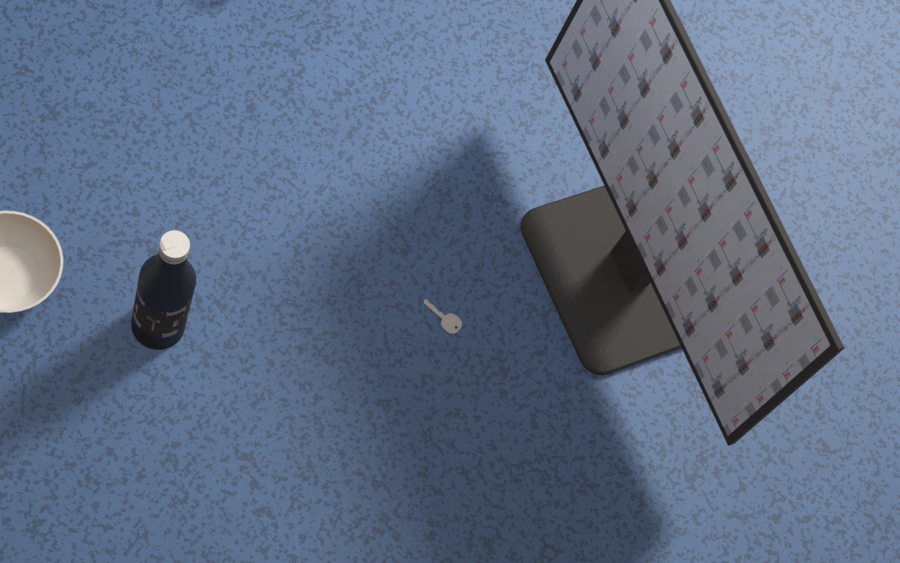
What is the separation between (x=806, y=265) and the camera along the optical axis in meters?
2.368

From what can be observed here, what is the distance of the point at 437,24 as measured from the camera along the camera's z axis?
93.94 inches

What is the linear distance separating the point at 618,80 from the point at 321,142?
0.380m

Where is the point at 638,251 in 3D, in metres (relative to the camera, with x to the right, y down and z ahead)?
(0.215, -0.034, 2.213)

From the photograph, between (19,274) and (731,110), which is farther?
(731,110)

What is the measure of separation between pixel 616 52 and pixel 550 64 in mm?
178

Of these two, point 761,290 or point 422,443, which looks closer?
point 761,290

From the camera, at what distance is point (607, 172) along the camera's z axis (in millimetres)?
2222

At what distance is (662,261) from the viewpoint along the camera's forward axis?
216.1 centimetres

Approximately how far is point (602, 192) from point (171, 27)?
0.554 meters

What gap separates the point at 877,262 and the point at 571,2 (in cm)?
50.1

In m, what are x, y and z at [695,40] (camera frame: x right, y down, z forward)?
(0.312, -0.306, 2.458)

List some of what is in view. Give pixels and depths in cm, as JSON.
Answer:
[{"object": "key", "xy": [446, 319], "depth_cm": 223.6}, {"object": "monitor", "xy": [671, 224], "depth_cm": 211.2}]

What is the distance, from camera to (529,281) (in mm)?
2281

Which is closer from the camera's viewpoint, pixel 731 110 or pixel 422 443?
pixel 422 443

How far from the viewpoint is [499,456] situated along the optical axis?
7.186 ft

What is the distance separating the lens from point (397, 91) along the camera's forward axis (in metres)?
2.339

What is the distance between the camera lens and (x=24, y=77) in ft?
7.354
